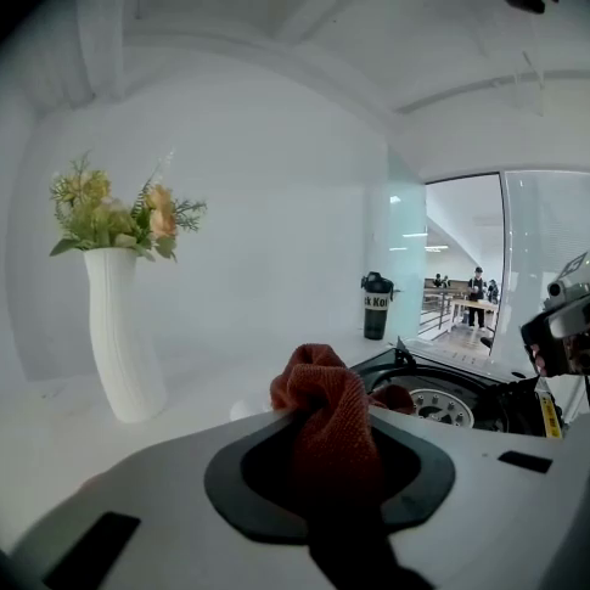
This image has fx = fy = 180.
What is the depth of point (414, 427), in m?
0.07
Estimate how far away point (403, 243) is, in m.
1.60
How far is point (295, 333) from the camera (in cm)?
104.7
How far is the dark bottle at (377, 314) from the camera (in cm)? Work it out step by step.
True size ≈ 21.2 cm
Endpoints: (377, 273), (377, 340)
Apparent size = 340 − 273 = 67 px
Distance = focal length × true size / apparent size = 180 × 21.2 / 67 = 57.0 cm
